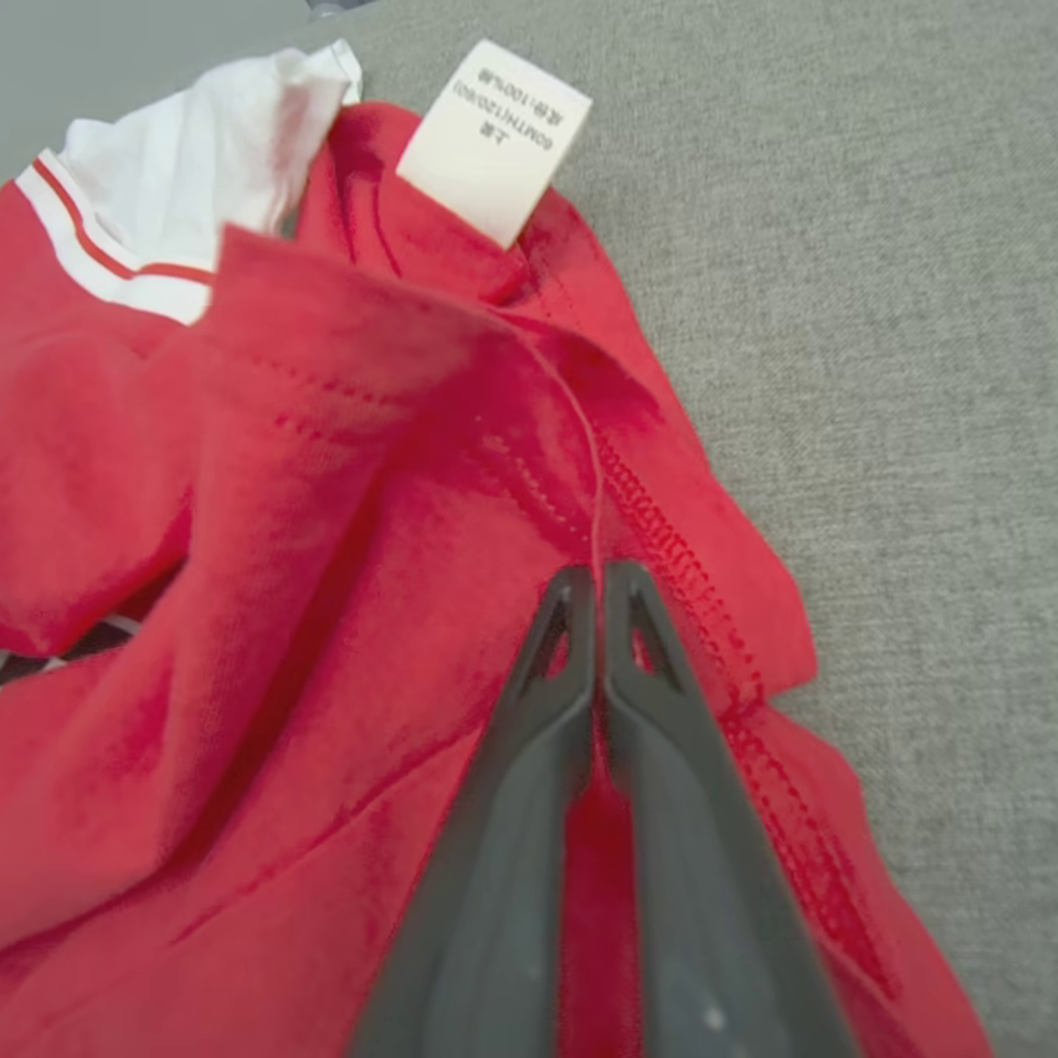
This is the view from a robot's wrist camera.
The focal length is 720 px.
Q1. Looking at the picture, would you say the garment located at (146, 516) is left or right of the white label?
A1. left

Q2. Where is the garment located at (146, 516) vertically in the frame compared to the white label, up or down?
A2. down

Q3. Considering the gripper fingers open to 6 centimeters, is the white label narrow enough to fit between them?
A3. yes

